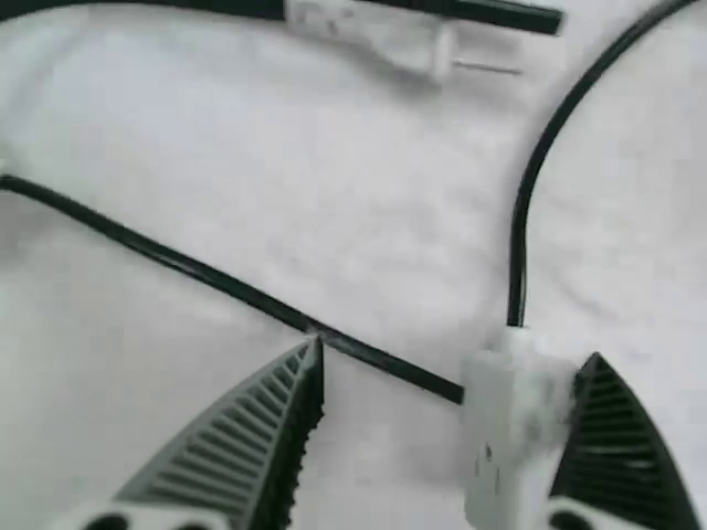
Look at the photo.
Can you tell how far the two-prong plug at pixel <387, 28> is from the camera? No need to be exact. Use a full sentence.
The two-prong plug at pixel <387, 28> appears at a camera distance of 5 inches.
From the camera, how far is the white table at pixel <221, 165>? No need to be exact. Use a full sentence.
Seen from the camera, the white table at pixel <221, 165> lies at a depth of 5 inches.
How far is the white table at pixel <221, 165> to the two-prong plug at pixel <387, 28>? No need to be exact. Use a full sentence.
The white table at pixel <221, 165> and the two-prong plug at pixel <387, 28> are 2 inches apart.
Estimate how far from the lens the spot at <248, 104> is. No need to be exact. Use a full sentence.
Measured from the camera, the spot at <248, 104> is 5 inches away.
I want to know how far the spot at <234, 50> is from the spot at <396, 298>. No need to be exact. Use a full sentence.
Going straight from the spot at <234, 50> to the spot at <396, 298> covers 3 inches.
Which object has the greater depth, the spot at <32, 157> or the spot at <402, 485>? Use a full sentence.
Ranking the spot at <32, 157> and the spot at <402, 485> by depth, the farther comes out as the spot at <402, 485>.
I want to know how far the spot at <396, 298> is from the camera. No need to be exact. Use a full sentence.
Seen from the camera, the spot at <396, 298> lies at a depth of 6 inches.
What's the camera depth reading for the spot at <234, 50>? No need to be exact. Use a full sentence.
The spot at <234, 50> sits 5 inches from the camera.
